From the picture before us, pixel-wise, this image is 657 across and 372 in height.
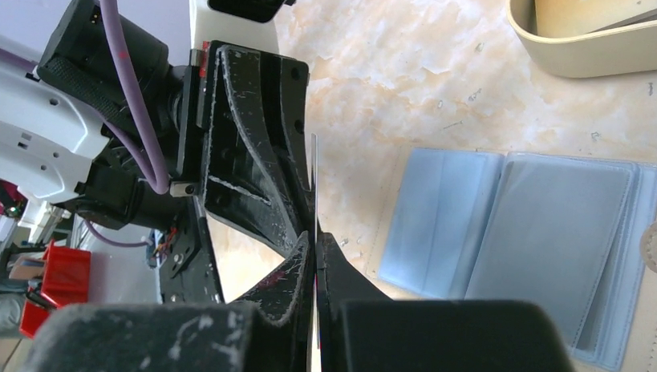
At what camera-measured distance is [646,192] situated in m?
0.161

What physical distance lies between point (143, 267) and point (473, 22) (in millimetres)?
553

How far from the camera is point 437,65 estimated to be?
26.9 centimetres

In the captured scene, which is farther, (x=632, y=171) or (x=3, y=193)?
(x=3, y=193)

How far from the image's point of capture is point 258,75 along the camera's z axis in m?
0.195

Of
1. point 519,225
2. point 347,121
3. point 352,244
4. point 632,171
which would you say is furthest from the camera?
point 347,121

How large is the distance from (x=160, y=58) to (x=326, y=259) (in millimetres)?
204

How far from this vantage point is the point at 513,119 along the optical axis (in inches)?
8.47

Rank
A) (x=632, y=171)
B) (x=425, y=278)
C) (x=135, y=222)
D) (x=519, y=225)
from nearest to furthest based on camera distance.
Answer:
(x=632, y=171), (x=519, y=225), (x=425, y=278), (x=135, y=222)

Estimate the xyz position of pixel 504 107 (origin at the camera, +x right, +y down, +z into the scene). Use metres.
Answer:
(0.112, -0.051, 0.221)

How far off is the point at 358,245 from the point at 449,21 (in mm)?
191

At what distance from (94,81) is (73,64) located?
0.013 meters

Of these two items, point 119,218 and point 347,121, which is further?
point 119,218

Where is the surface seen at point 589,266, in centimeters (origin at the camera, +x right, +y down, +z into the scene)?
(12.7, 3.9, 16.7)

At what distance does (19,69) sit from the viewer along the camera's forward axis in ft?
0.824

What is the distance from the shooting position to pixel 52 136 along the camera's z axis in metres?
0.280

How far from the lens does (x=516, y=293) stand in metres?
0.185

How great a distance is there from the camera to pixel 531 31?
0.659ft

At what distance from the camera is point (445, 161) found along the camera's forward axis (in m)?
0.231

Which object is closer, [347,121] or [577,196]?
[577,196]

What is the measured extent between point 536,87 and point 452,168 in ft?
0.227

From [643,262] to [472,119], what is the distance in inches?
4.79

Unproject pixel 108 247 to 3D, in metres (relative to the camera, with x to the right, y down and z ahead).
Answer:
(-0.449, 0.125, 0.701)
